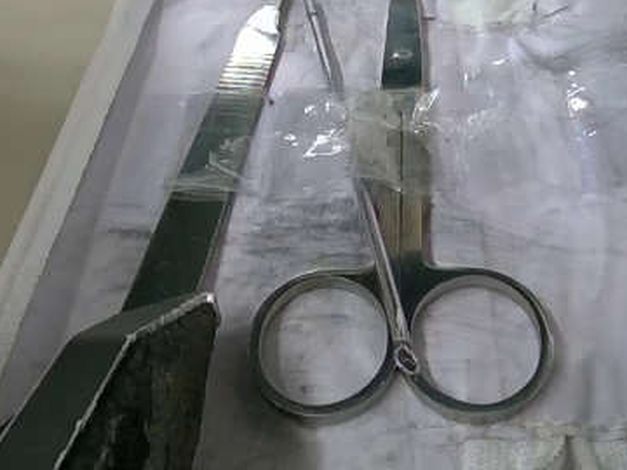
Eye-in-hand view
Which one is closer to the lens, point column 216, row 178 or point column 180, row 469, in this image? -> point column 180, row 469
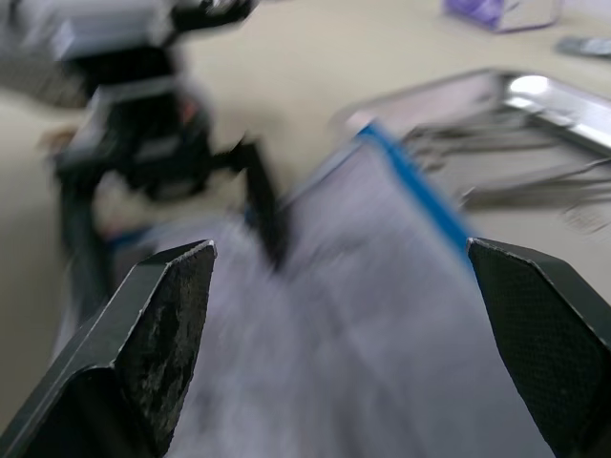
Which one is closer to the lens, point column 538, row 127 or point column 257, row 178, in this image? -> point column 257, row 178
